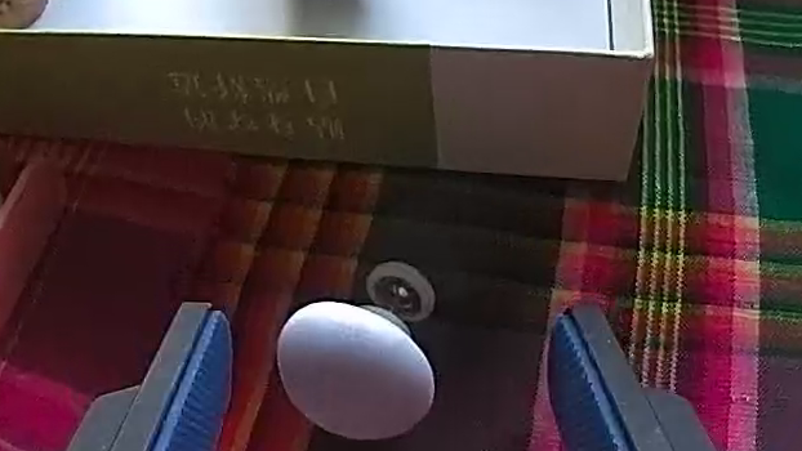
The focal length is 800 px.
Prompt: Would a 5 centimetres slot accommodate the pale knob @ x=357, y=371 widthwise? Return a boolean.
Response: True

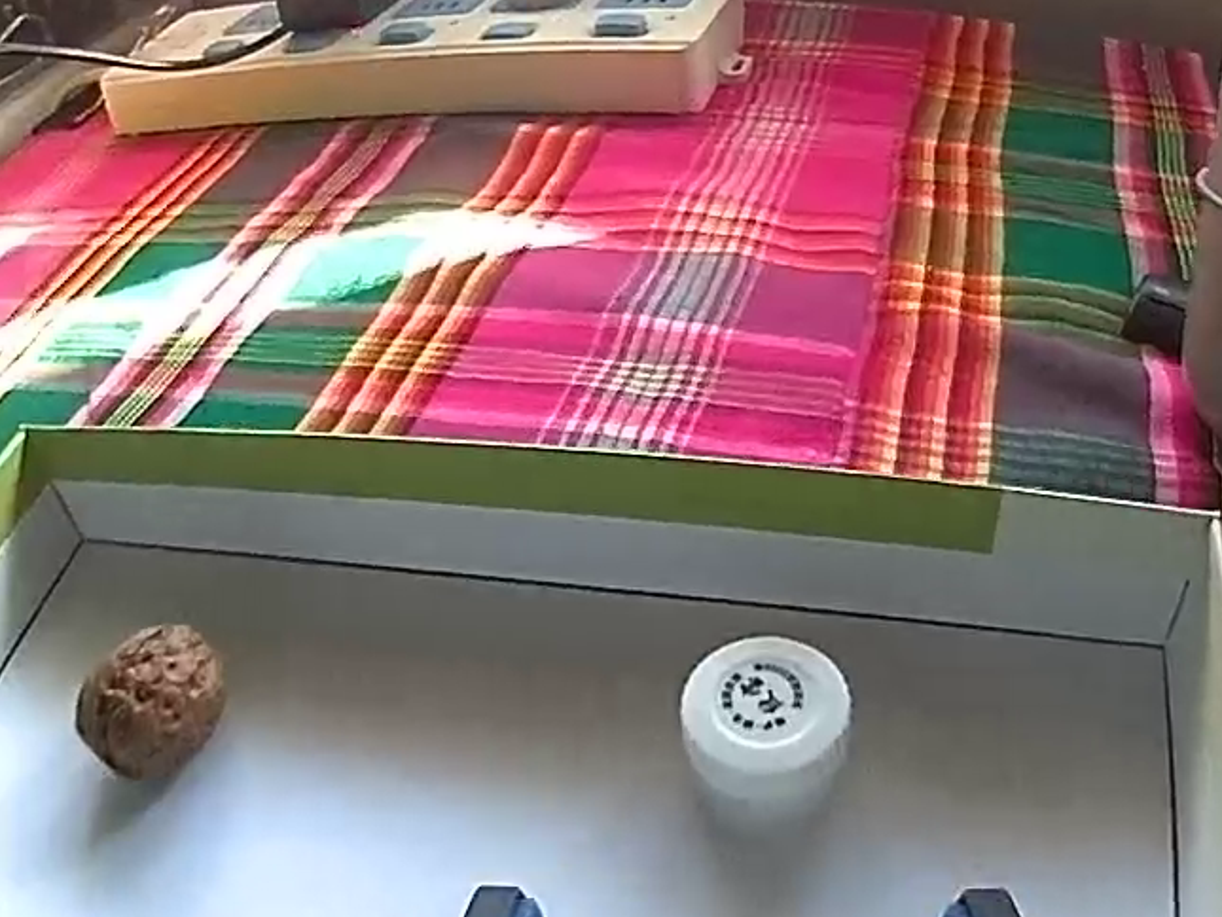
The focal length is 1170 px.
Prompt: Would a 1.7 centimetres slot accommodate the small white capped jar @ x=766, y=713 widthwise? Return a boolean.
Response: False

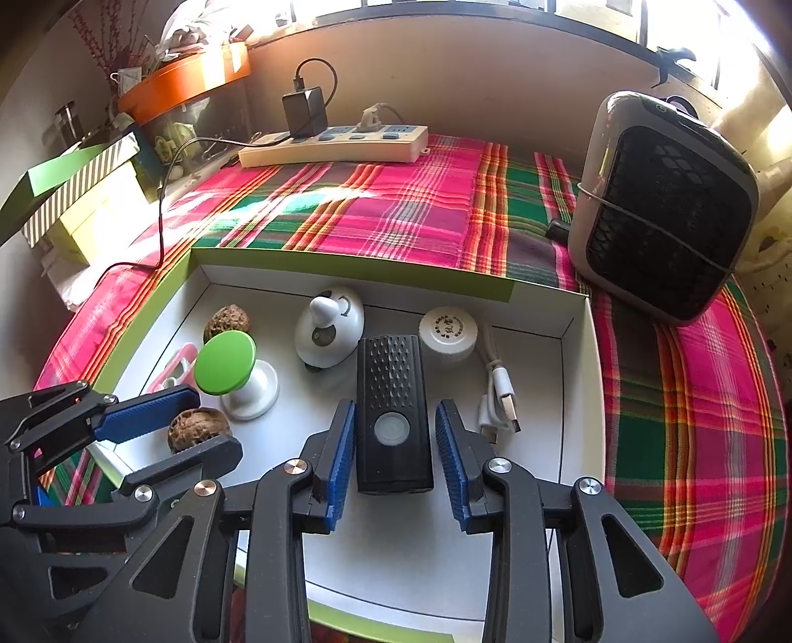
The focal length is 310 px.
Prompt: Would a 4 centimetres slot accommodate the black remote @ x=393, y=411 widthwise? Return a boolean.
Response: True

